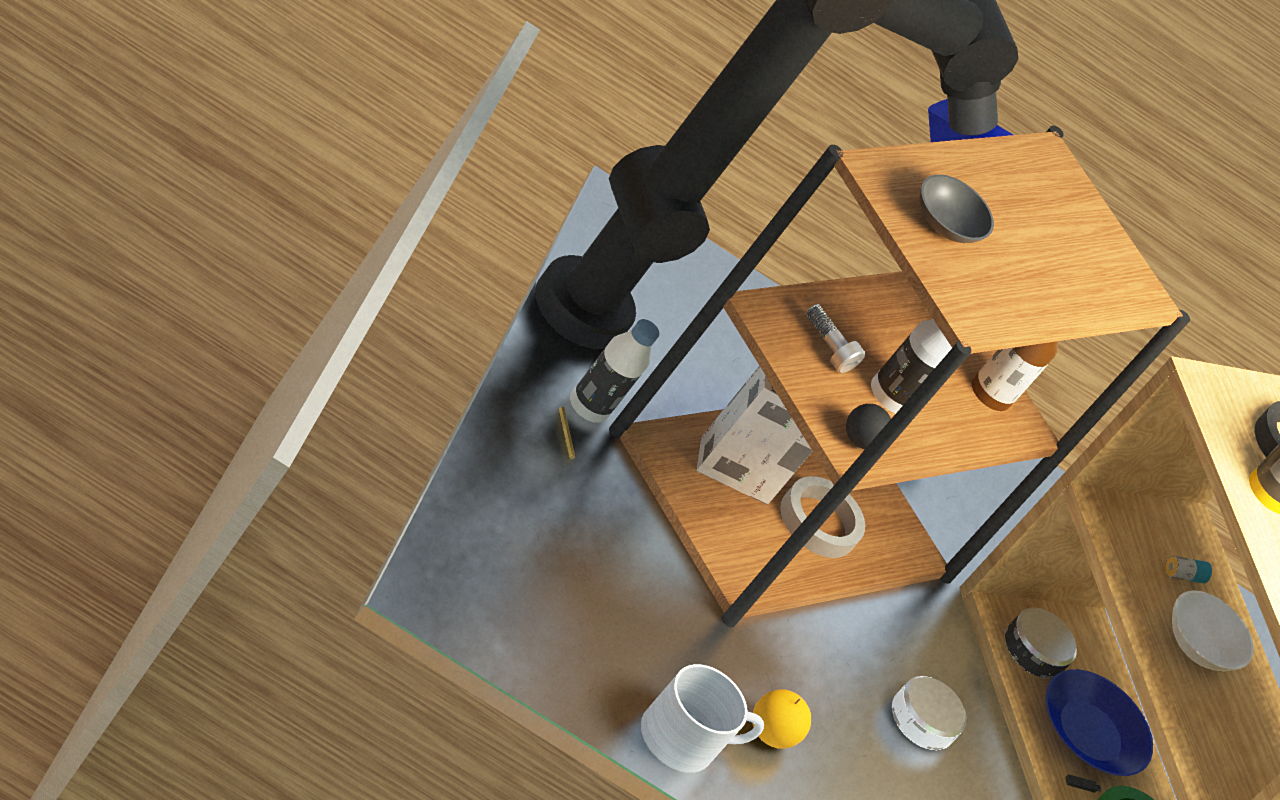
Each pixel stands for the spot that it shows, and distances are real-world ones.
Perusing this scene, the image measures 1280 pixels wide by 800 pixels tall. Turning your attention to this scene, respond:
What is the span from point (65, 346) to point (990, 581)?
4.280 feet

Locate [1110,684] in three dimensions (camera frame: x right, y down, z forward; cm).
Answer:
(56.5, 34.1, 453.4)

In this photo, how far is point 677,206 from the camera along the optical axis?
4360 millimetres

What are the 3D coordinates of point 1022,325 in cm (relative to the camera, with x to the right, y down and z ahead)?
(41.4, -8.1, 408.8)

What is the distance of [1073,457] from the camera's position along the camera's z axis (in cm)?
595.4

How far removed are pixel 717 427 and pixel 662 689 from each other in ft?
1.250

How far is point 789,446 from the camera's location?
4.400m

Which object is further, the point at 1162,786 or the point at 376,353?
the point at 376,353

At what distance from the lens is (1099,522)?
4393 mm

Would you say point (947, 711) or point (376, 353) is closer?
point (947, 711)

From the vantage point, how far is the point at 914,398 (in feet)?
13.321

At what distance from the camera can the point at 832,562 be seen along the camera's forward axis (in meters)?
4.461

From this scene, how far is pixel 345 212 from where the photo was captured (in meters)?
5.461

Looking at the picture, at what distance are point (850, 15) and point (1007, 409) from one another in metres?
0.534

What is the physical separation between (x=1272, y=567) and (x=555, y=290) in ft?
3.036

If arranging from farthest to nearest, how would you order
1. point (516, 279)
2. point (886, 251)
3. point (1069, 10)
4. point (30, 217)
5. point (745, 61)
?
point (1069, 10) > point (886, 251) > point (516, 279) > point (30, 217) > point (745, 61)

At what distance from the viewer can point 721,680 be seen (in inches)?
163.64
